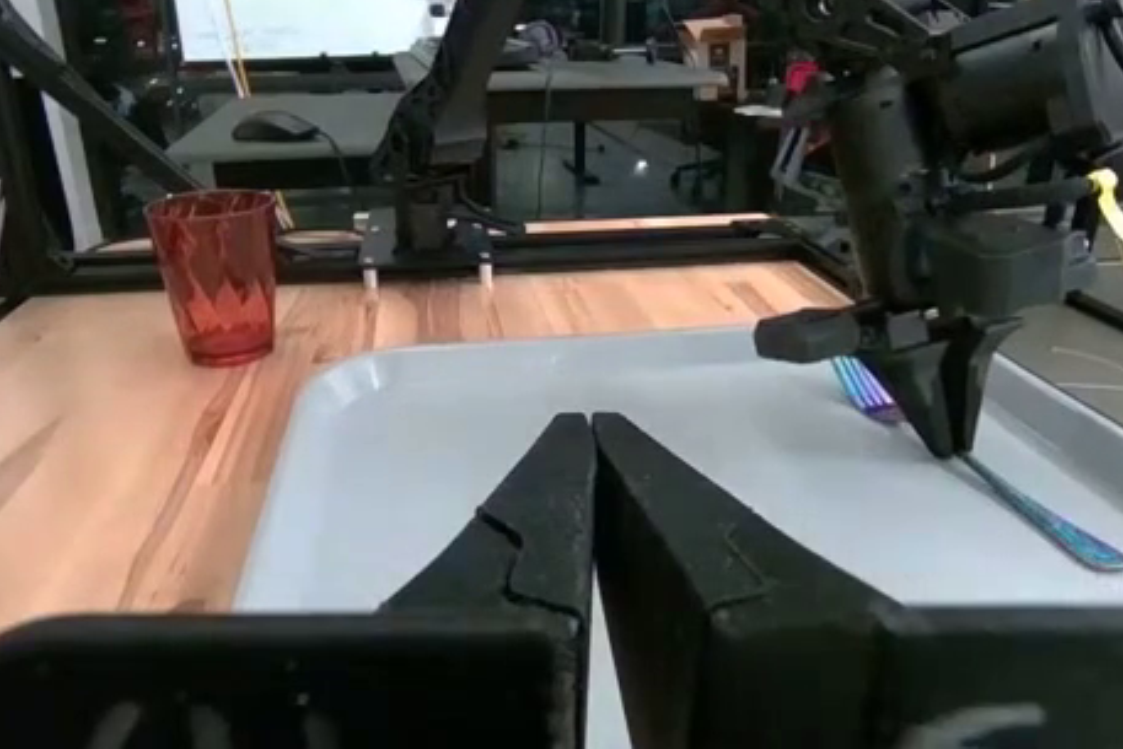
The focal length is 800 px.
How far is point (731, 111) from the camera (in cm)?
235.7
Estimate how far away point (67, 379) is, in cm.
53.3
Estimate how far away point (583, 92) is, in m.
1.063
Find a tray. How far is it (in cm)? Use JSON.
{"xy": [421, 418], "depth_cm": 48.8}
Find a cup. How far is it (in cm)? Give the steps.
Position in the image: (215, 224)
Edges: (210, 192), (210, 364)
Size in the image = 364 − 192 = 172 px
Physical size ≈ 12.3 cm
Distance = focal length × physical size / size in the image = 800 × 12.3 / 172 = 57.2 cm
